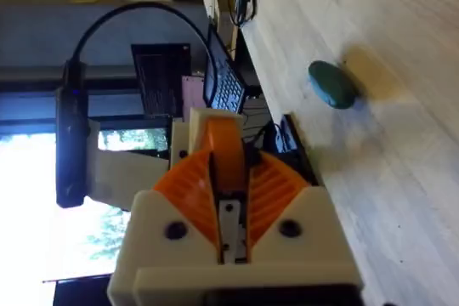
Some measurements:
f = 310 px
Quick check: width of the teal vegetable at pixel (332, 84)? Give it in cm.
about 3.6 cm
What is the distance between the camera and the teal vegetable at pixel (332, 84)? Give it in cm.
about 32.2 cm
